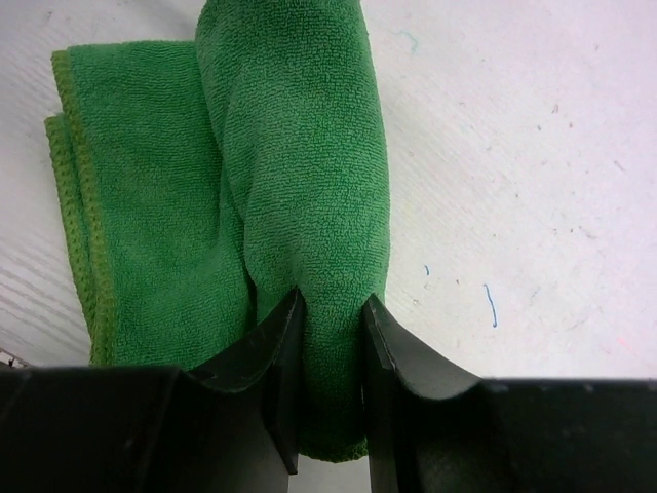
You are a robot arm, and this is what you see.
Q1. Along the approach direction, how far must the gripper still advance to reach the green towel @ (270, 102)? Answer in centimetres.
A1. 4.4 cm

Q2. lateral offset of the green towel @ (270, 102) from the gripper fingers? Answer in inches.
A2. left 0.8 in

